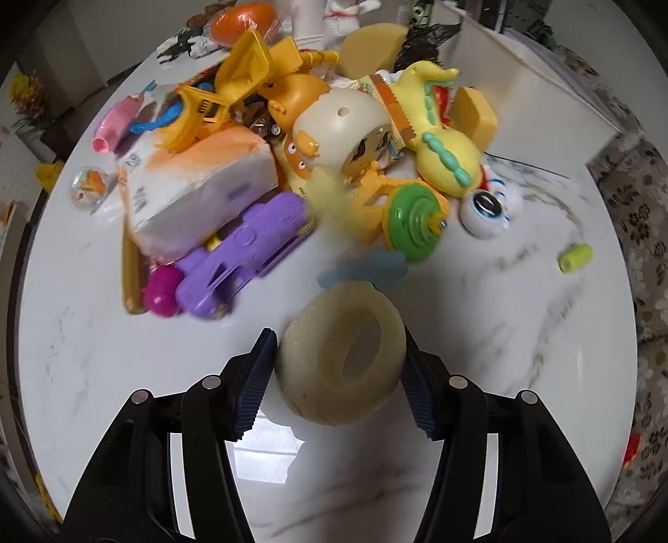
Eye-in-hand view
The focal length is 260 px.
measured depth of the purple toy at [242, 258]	13.1 cm
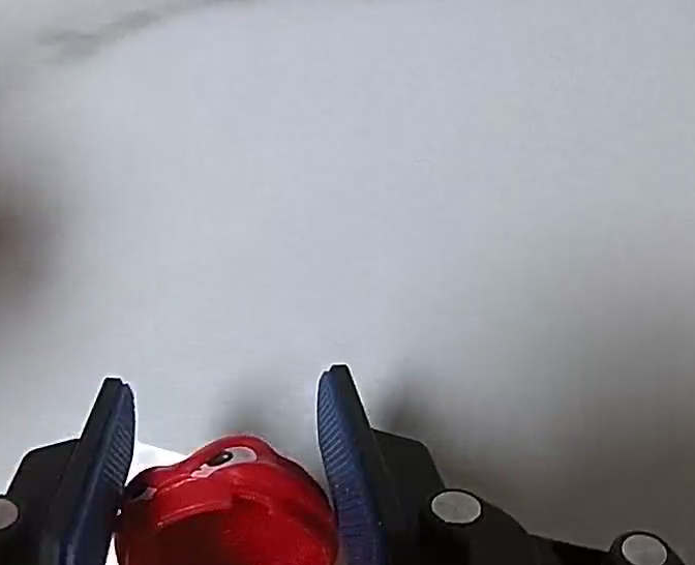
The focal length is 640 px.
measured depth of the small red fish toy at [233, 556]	9.8 cm
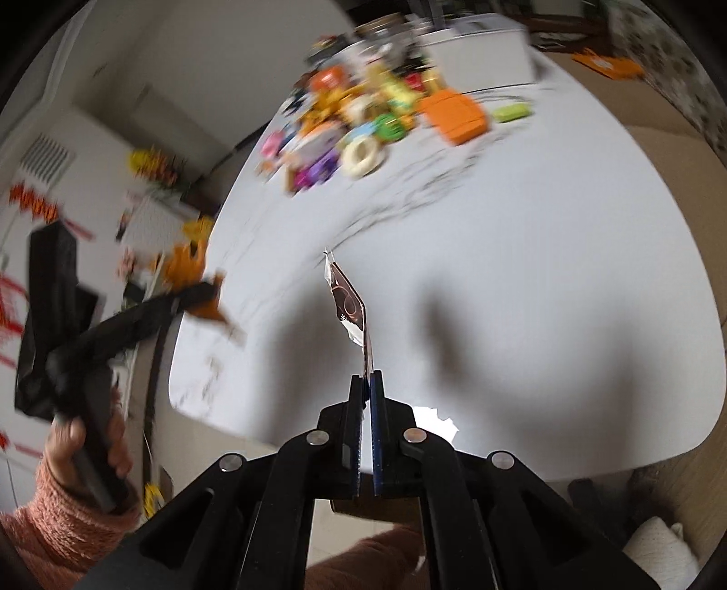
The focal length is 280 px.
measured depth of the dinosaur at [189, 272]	19.1 cm
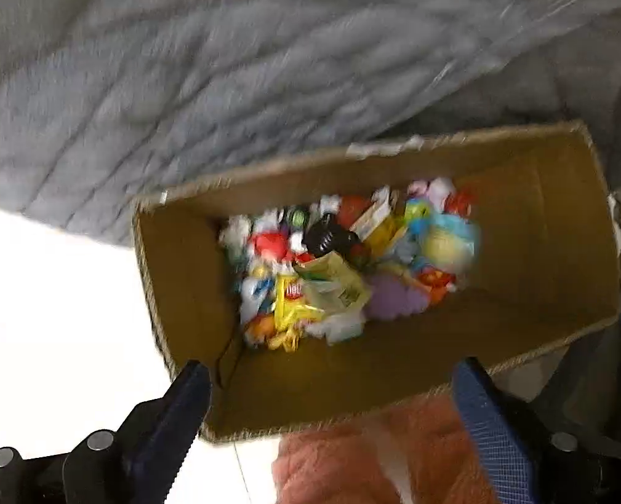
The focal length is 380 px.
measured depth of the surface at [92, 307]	61.2 cm
